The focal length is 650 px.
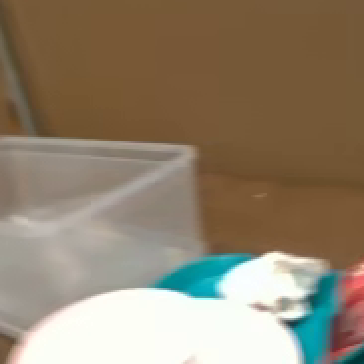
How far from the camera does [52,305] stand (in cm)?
48.3

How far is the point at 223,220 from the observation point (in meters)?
0.68

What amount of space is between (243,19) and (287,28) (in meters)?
0.06

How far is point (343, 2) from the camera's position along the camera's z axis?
638 mm

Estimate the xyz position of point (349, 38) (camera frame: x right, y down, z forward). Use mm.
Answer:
(167, -141, 647)

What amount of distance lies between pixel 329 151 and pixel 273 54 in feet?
0.40

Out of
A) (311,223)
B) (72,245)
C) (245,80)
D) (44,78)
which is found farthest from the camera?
(44,78)

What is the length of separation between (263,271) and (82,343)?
0.15m

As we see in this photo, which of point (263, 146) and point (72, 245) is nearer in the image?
point (72, 245)

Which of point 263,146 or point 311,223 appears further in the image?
point 263,146

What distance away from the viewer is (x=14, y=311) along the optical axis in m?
0.53

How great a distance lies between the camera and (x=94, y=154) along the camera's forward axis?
0.66 metres

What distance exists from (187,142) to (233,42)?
15.7 centimetres

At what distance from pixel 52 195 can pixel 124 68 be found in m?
0.23

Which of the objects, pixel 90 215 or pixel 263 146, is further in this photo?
pixel 263 146

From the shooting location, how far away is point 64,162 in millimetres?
695

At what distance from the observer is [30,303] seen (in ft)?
1.64

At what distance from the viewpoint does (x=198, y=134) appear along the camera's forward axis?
83.4 centimetres

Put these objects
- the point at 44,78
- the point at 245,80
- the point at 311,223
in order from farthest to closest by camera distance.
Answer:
1. the point at 44,78
2. the point at 245,80
3. the point at 311,223

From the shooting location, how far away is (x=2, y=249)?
1.602ft

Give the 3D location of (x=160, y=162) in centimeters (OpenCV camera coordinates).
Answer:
(-1.9, -1.7, 59.3)

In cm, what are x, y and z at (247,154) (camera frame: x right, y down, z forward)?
(8.1, -3.3, 79.0)

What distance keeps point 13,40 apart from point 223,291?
0.69m
